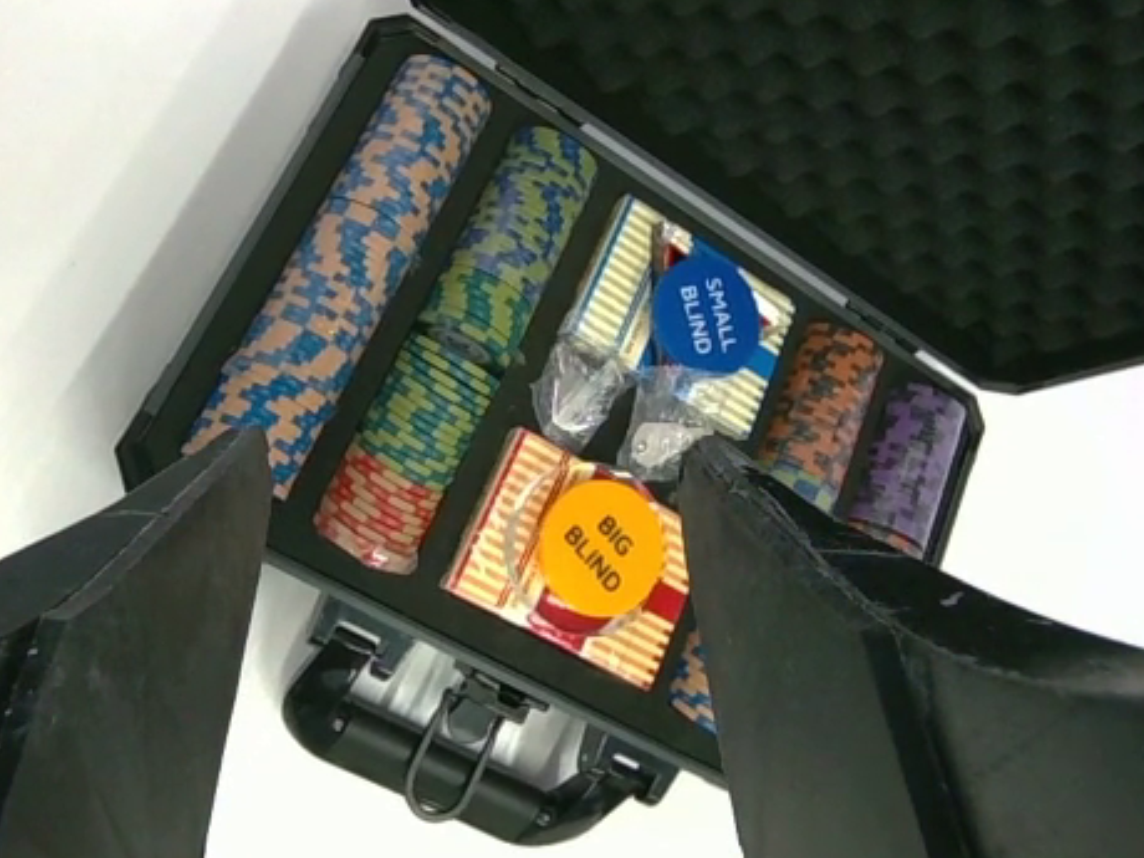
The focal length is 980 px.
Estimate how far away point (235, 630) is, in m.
0.131
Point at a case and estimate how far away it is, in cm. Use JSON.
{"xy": [884, 11], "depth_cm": 32.2}
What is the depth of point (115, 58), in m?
0.393
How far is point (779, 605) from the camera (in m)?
0.100
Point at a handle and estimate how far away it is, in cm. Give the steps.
Position in the image: (446, 782)
Opposite edges: (288, 691), (608, 814)
Apparent span = √((608 − 288)² + (814 − 691)²) = 343 px
Physical span ≈ 13.7 cm
Distance = focal length × physical span ÷ apparent span = 980 × 13.7 ÷ 343 = 39.1 cm
